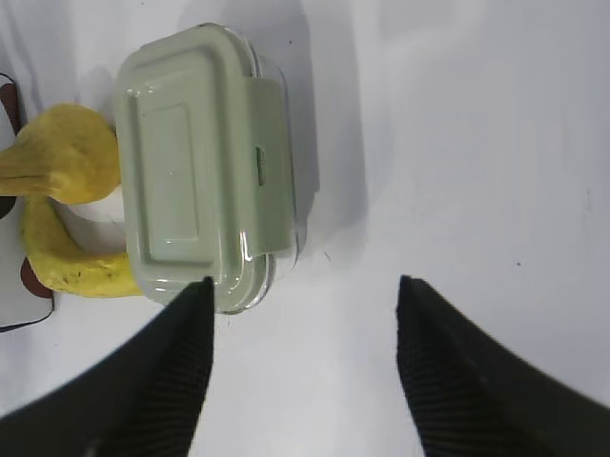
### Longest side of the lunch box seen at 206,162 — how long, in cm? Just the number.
14.3

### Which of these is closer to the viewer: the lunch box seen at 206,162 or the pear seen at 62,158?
lunch box

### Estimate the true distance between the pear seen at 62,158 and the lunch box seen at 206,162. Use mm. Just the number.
148

